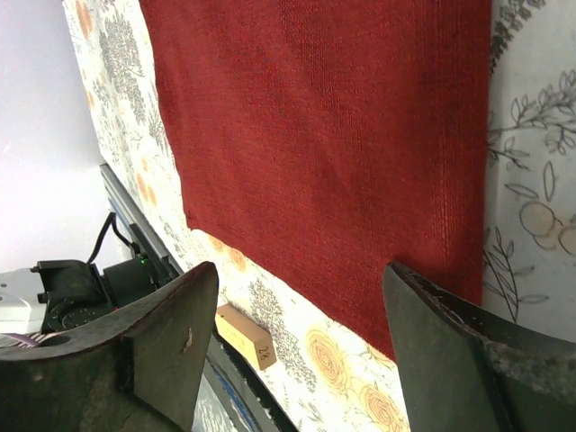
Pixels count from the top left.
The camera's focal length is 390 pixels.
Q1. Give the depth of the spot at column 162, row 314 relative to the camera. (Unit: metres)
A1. 0.093

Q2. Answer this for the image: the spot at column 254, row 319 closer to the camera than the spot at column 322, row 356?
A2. No

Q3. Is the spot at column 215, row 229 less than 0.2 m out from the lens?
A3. No

